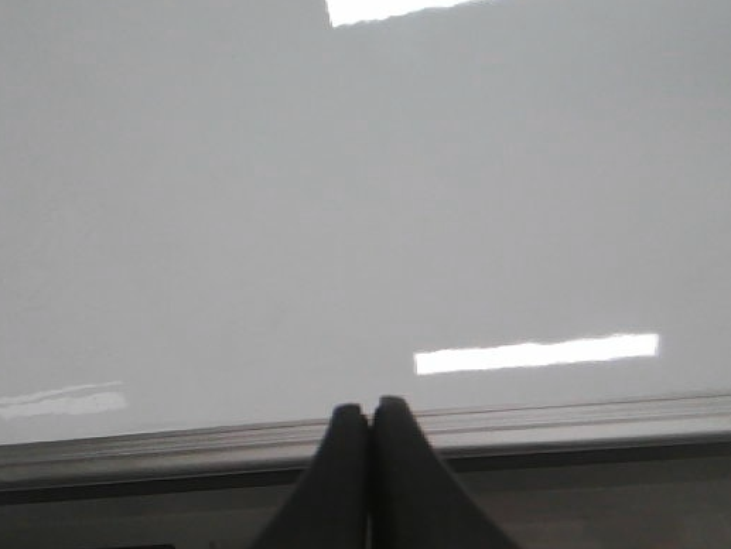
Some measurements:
closer one? the surface at <662, 136> / the surface at <144, 84>
Tell me briefly.
The surface at <662, 136> is closer to the camera.

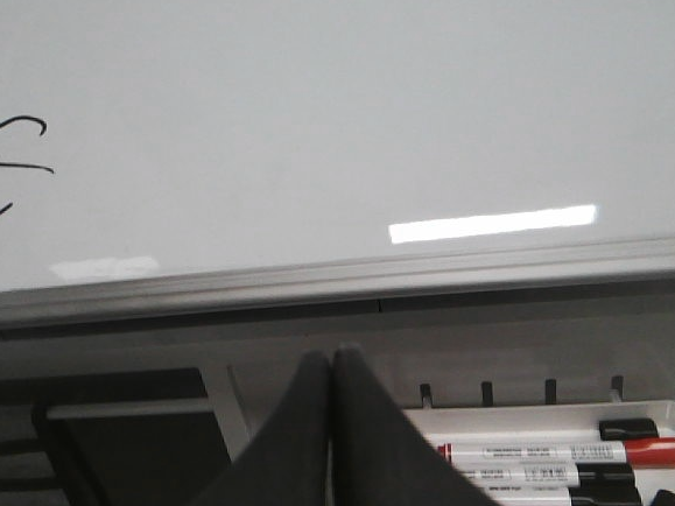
closer one? the surface at <600, 215> / the surface at <18, 114>
Tell me briefly.
The surface at <600, 215> is closer to the camera.

